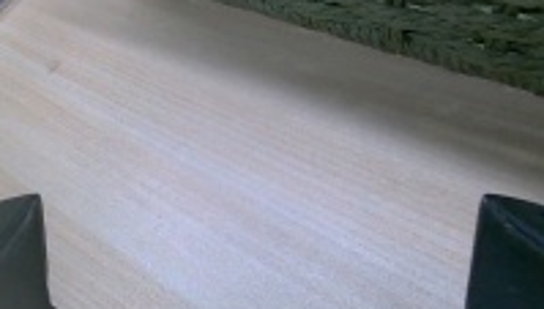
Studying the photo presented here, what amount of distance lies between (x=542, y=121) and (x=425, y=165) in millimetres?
29

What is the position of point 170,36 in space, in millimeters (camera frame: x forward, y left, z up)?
(208, 36, 41)

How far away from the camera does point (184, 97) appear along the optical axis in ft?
0.62

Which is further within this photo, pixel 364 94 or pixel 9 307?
pixel 364 94

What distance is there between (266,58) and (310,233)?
0.208 feet

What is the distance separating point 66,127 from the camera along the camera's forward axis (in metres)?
0.20

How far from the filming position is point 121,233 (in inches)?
6.59

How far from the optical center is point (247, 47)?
195 millimetres

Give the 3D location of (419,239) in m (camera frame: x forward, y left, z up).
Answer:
(0.144, -0.034, -0.020)

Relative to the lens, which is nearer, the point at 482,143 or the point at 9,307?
the point at 9,307

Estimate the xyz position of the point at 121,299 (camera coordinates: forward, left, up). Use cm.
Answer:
(15.6, 4.1, -3.9)

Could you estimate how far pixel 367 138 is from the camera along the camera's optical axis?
6.42 inches

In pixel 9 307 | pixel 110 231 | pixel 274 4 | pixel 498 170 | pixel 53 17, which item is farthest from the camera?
pixel 53 17

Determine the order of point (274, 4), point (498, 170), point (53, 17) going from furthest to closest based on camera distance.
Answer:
point (53, 17) > point (274, 4) > point (498, 170)

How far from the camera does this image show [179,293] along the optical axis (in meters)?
0.15

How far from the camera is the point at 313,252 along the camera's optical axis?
0.15m

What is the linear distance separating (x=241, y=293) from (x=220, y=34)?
0.09 m

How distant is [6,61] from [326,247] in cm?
15.5

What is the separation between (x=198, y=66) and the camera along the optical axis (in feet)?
0.64

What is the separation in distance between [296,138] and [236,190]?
0.074ft

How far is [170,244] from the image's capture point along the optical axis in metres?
0.16

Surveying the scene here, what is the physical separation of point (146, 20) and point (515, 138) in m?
0.13

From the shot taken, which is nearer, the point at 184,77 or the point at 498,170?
the point at 498,170
